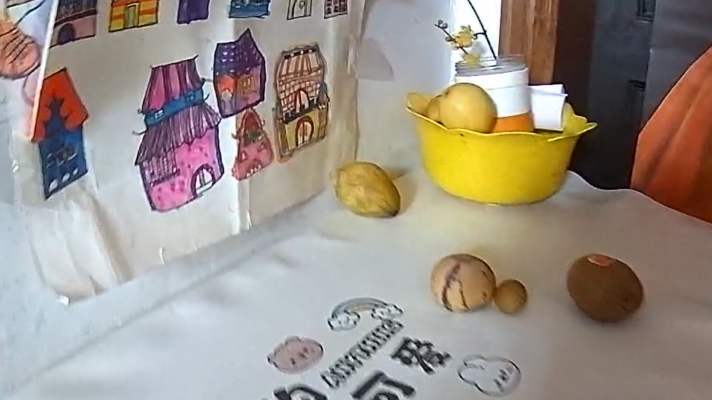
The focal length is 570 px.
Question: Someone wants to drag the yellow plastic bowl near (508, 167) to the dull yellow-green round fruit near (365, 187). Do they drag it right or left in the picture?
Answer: Left.

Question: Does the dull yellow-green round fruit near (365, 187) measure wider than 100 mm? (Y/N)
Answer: N.

